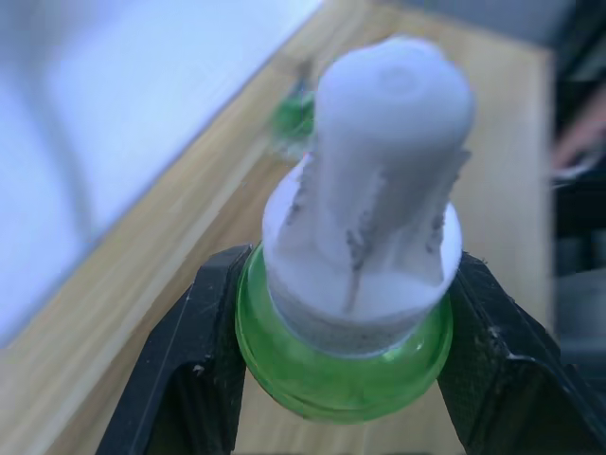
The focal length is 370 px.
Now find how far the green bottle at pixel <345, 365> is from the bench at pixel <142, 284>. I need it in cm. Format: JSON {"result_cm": 21.4}
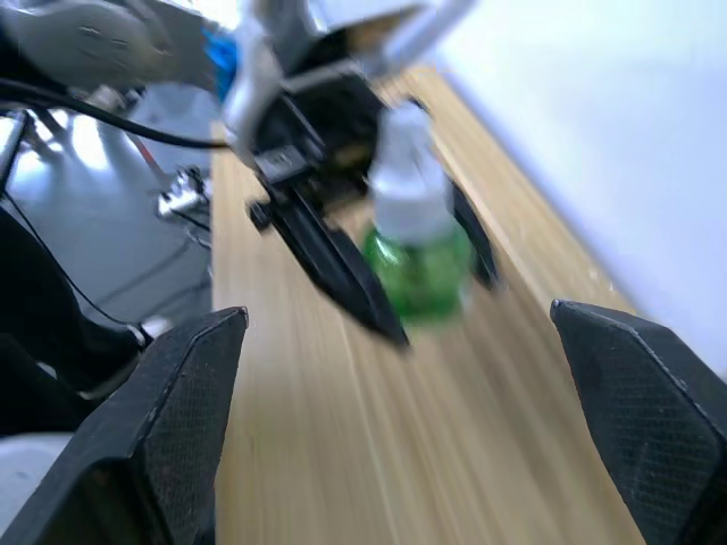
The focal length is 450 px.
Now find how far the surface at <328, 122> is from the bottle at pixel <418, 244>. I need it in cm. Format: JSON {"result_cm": 6.1}
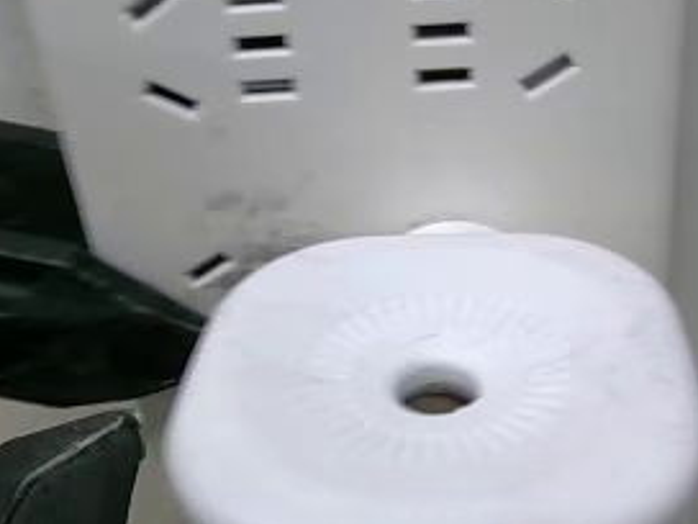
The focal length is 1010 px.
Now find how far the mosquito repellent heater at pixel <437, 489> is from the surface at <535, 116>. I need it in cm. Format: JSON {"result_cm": 6.2}
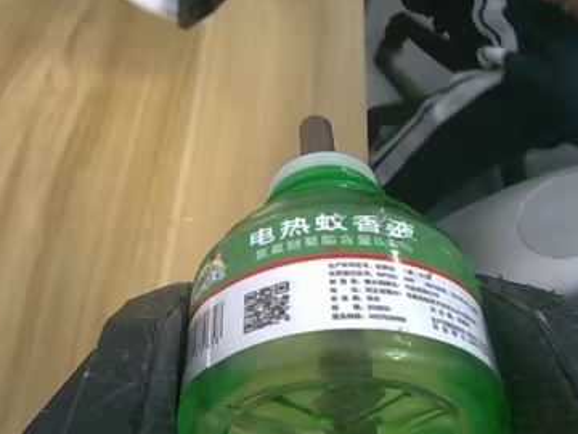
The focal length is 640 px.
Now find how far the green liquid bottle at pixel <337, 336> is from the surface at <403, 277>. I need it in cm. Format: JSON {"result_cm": 1.2}
